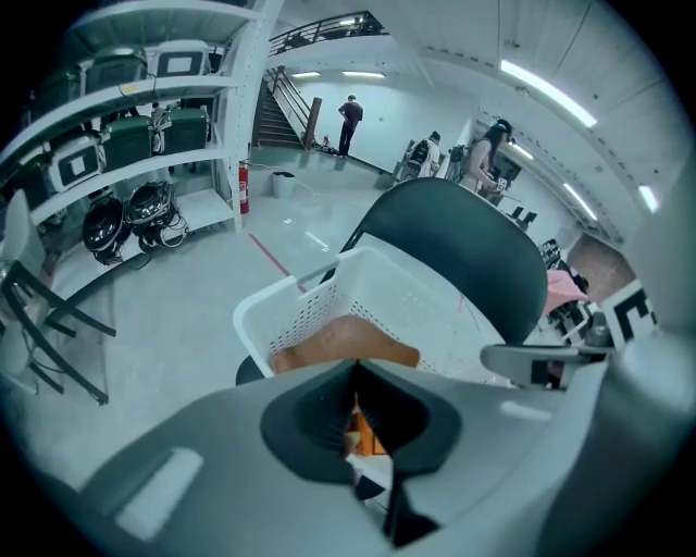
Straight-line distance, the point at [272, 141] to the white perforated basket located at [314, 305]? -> 4.087 m
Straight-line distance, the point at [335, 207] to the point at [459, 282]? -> 1.871 m
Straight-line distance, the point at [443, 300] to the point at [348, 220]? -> 1.665 m
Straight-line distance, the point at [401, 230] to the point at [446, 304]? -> 0.176 m
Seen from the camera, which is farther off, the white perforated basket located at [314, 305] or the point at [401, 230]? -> the point at [401, 230]
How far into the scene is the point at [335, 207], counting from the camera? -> 1.897 m
